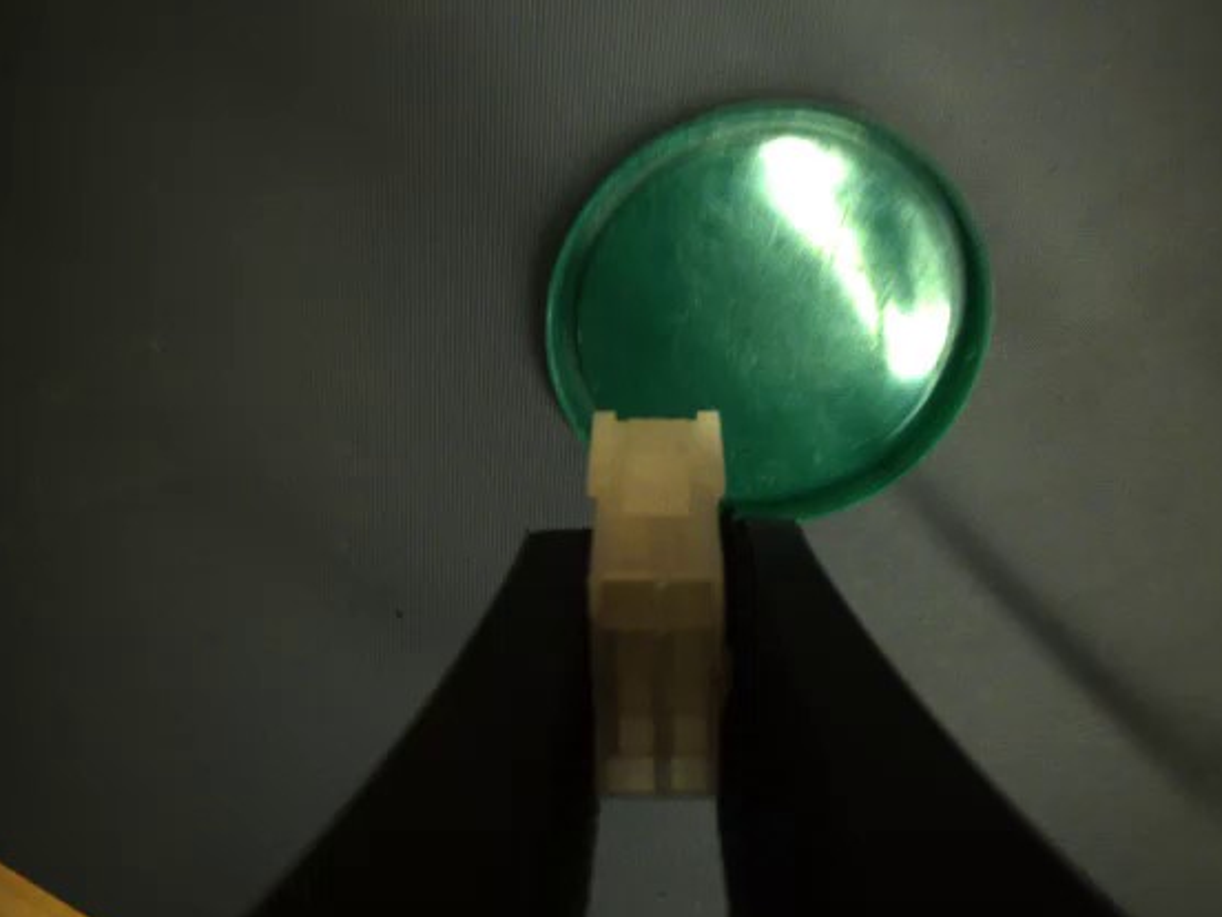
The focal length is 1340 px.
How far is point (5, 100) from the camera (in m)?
0.28
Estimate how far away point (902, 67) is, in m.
0.28
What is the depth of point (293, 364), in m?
0.30
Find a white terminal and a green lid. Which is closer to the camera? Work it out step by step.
White terminal: at (654, 605), depth ≈ 10.0 cm
Green lid: at (769, 302), depth ≈ 30.0 cm
Depths: 10.0 < 30.0
Closer to the camera: white terminal
